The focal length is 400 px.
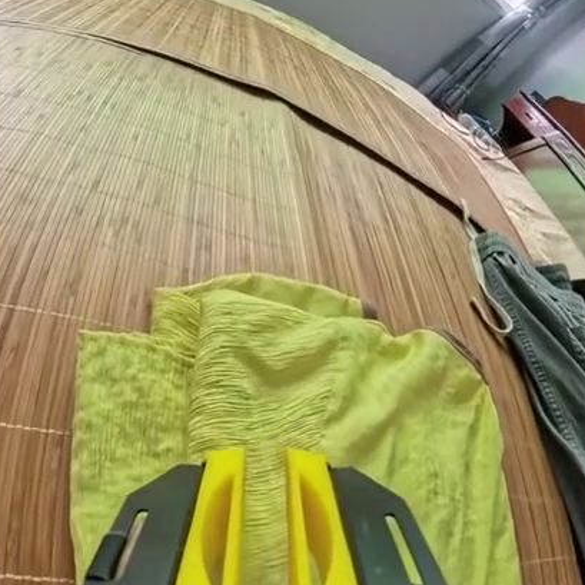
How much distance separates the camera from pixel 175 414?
20.1 centimetres

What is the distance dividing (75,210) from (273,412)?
21.6 cm

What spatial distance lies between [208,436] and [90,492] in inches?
2.65

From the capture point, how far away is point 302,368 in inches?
10.15

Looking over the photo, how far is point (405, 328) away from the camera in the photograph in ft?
1.428

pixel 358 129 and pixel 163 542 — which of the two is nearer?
pixel 163 542

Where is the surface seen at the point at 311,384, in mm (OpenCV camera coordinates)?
(12, 57, 254)

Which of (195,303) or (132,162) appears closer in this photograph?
(195,303)

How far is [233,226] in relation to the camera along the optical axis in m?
0.378

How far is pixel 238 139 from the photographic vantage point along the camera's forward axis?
50.2 centimetres

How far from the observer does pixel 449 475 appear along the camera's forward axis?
0.913 ft

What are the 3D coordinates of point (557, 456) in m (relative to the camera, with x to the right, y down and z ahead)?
(0.377, 0.192, 0.468)

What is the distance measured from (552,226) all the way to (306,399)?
1.563 m

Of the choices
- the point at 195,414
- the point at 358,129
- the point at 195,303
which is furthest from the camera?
the point at 358,129

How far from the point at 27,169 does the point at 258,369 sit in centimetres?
25.5

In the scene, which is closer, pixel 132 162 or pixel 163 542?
pixel 163 542

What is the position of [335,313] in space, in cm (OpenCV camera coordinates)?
(3.5, 1.7, 33.8)

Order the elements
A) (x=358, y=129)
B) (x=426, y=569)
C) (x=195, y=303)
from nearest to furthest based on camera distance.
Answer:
(x=426, y=569)
(x=195, y=303)
(x=358, y=129)

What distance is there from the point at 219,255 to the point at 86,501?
8.97 inches

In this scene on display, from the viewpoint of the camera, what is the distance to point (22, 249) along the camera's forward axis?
0.245 m

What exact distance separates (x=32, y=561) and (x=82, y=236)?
0.721ft

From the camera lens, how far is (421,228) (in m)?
0.651

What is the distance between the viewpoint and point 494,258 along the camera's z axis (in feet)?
2.214
